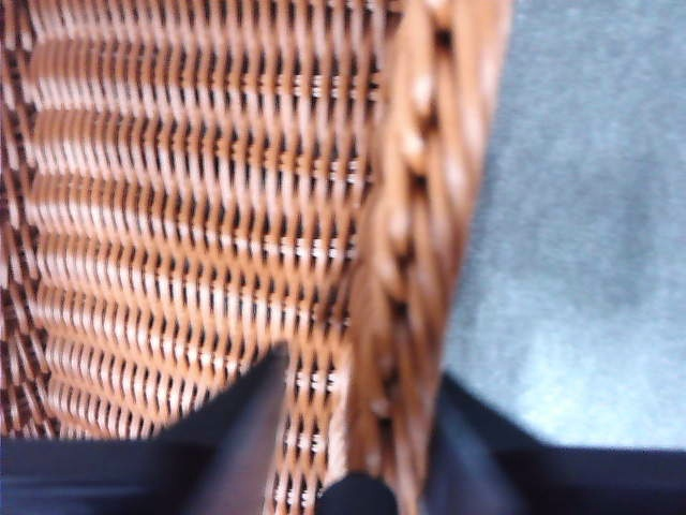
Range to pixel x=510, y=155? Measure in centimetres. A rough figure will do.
12cm.

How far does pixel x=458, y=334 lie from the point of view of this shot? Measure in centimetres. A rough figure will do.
14cm.

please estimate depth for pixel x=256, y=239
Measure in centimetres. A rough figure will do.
15cm.

